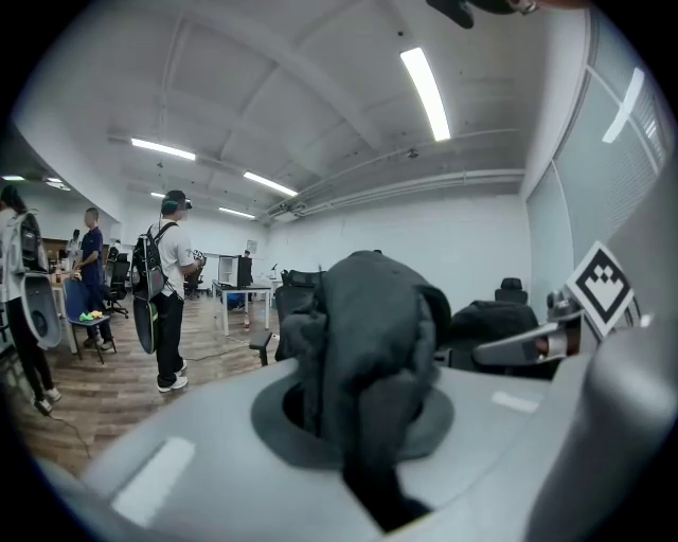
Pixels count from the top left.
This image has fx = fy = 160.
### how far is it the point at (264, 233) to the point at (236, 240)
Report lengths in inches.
Roughly 45.9 in in a straight line.

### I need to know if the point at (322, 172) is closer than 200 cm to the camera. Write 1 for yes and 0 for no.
0

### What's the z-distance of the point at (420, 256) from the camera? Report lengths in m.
Approximately 2.933 m.

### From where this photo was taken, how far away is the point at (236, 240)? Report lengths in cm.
The point at (236, 240) sits about 543.2 cm away.

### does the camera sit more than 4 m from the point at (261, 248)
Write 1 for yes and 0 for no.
1

